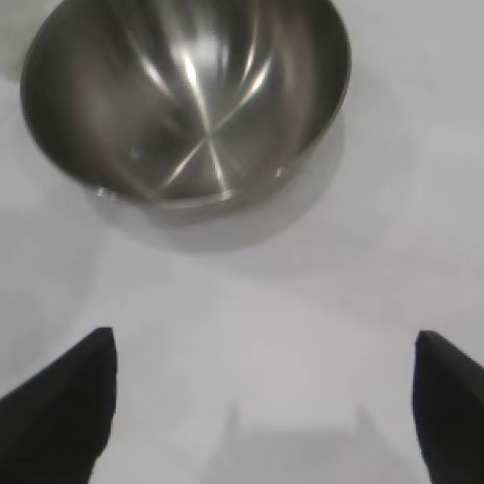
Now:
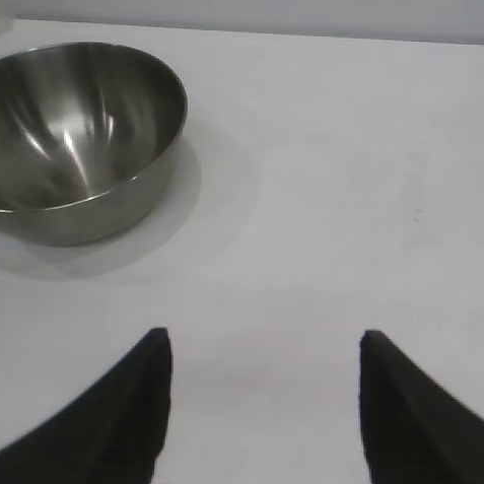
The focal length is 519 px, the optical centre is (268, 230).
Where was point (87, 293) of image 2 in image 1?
[191, 274]
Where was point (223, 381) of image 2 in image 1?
[317, 429]
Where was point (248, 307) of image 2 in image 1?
[362, 342]
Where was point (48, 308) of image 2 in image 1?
[148, 282]
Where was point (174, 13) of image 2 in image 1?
out of view
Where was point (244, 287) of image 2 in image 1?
[362, 313]
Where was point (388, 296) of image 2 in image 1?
out of view
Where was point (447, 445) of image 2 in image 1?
on the gripper
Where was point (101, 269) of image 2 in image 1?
[209, 246]
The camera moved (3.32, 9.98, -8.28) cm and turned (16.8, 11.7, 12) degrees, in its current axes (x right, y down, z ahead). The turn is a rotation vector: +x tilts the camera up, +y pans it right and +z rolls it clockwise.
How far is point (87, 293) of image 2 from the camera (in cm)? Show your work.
In image 1: (191, 274)
Lens distortion: small
Corrected for the turn = (191, 274) rotated by (-16.8, -11.7, -12) degrees = (97, 472)
Parallax in y = 472 - 293 = 179 px
Pixels from centre = 472 - 230 = 242 px
Depth = (focal length × move down - pixels from centre × move ahead) / parallax = (519 × 9.98 - 242 × (-8.28)) / 179 = (5179.62 - (-2003.76)) / 179 = 7183.38 / 179 = 40.1 cm
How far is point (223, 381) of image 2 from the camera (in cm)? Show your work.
In image 1: (317, 429)
Lens distortion: small
Corrected for the turn = (317, 429) rotated by (-16.8, -11.7, -12) degrees = (275, 622)
Parallax in y = 622 - 381 = 241 px
Pixels from centre = 622 - 230 = 392 px
Depth = (focal length × move down - pixels from centre × move ahead) / parallax = (519 × 9.98 - 392 × (-8.28)) / 241 = (5179.62 - (-3245.76)) / 241 = 8425.38 / 241 = 35.0 cm
